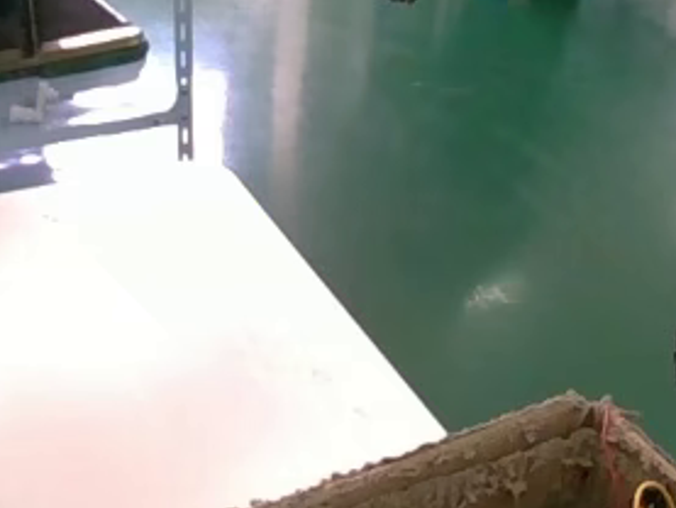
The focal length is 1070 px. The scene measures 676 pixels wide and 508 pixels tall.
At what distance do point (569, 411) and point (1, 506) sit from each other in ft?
1.470

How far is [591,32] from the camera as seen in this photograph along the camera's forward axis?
320.9 centimetres

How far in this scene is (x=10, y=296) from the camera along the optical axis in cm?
94.9

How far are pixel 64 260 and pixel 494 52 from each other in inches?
88.50

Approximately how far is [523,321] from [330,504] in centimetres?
165.1

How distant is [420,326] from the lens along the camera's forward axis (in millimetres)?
2017

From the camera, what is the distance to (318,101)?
8.947 ft

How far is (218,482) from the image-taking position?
79.2cm

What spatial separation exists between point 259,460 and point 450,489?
0.371 metres

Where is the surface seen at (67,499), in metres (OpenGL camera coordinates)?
(-0.197, -0.177, -0.765)

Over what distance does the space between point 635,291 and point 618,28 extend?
1349 millimetres

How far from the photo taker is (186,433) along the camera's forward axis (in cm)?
83.0

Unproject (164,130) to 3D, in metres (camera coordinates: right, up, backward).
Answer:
(-0.316, 0.223, -1.904)

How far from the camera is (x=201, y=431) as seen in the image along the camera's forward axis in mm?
835

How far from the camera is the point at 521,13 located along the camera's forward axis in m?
3.298

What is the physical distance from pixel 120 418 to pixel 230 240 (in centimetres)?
25.9

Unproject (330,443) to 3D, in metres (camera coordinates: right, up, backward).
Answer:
(-0.008, -0.147, -0.838)

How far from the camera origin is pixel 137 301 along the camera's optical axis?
0.959 meters
